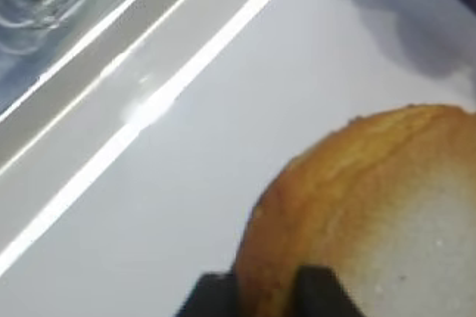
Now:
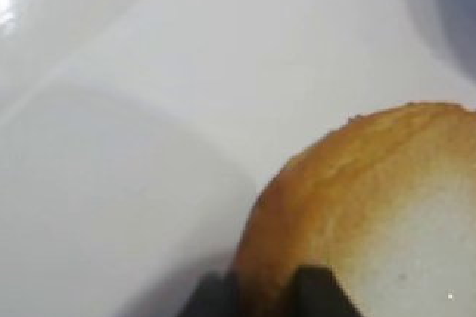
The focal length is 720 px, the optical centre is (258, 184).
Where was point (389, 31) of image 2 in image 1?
[360, 58]
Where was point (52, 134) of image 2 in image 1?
[163, 134]
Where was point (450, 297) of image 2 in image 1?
moved
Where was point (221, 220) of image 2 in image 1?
[258, 171]
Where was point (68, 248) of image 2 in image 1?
[176, 187]
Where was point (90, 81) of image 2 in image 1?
[180, 107]
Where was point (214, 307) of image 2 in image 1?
on the gripper
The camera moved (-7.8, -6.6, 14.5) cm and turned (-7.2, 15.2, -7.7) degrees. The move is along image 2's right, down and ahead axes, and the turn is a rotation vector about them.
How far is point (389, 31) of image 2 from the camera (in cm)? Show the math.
Match in image 1: (360, 58)
Lens distortion: small
With the camera's turn undone = (360, 58) rotated by (7.2, -15.2, 7.7) degrees = (191, -35)
Shift in x = 191 - 389 = -198 px
Pixels from centre = 191 - 258 = -67 px
Depth = (focal length * move right - pixels from centre * move ahead) / shift = (720 * (-7.8) - (-67) * 14.5) / (-198) = (-5616 - (-971.5)) / (-198) = -4644.5 / (-198) = 23.5 cm
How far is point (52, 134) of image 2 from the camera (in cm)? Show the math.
Match in image 1: (163, 134)
Lens distortion: small
With the camera's turn undone = (163, 134) rotated by (7.2, -15.2, 7.7) degrees = (-32, 7)
Shift in y = 7 - 134 = -127 px
Pixels from centre = 7 - 184 = -177 px
Depth = (focal length * move down - pixels from centre * move ahead) / shift = (720 * (-6.6) - (-177) * 14.5) / (-127) = (-4752 - (-2566.5)) / (-127) = -2185.5 / (-127) = 17.2 cm
